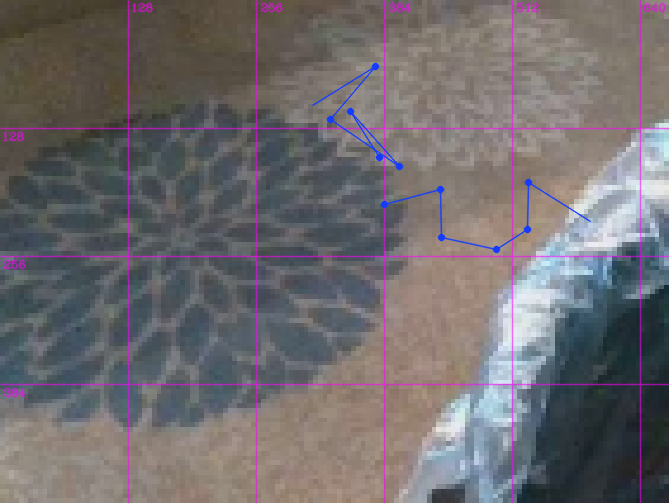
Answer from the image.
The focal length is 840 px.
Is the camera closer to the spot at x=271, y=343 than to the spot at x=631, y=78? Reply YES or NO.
YES

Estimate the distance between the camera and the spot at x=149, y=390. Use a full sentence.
The distance between the lens and the spot at x=149, y=390 is 62 centimetres.

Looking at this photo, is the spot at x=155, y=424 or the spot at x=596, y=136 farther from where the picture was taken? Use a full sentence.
From the camera's viewpoint, the farther of the spot at x=155, y=424 and the spot at x=596, y=136 is the spot at x=596, y=136.

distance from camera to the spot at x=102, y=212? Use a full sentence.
Relative to the camera, the spot at x=102, y=212 sits at a depth of 76 centimetres.

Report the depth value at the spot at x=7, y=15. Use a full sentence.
The camera is separated from the spot at x=7, y=15 by 101 centimetres.

